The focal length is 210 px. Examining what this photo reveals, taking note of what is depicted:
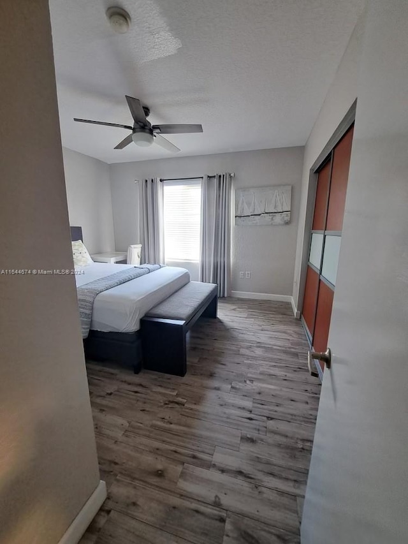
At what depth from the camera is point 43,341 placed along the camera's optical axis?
756 millimetres

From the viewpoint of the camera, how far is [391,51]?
43 cm

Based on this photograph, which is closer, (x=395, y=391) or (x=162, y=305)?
(x=395, y=391)

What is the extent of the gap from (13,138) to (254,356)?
236cm

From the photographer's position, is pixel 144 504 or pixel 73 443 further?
pixel 144 504

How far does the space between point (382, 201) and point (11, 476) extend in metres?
1.27

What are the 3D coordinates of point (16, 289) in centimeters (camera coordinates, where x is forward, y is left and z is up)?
(66, 58, -5)

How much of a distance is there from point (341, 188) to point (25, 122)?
2.01 m

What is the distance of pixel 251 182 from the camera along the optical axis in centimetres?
372

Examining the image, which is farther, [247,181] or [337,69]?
[247,181]

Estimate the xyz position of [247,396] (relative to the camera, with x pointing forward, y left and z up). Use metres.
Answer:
(1.75, -0.36, -1.02)

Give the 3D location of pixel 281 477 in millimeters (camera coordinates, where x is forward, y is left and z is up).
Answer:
(1187, -428, -1137)

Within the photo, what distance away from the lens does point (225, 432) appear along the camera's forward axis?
144 cm

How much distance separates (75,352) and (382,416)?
3.25 feet

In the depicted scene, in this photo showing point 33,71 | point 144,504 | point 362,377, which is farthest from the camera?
point 144,504

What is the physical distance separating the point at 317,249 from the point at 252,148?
2.14m

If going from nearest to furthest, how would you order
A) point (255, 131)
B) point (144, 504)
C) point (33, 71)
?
point (33, 71), point (144, 504), point (255, 131)

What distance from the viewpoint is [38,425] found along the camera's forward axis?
0.75 meters

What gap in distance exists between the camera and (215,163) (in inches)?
151

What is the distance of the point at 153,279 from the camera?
261cm

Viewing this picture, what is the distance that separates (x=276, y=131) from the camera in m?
2.87

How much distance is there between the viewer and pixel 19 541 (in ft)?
2.30

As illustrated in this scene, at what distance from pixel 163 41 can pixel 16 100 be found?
1433 mm
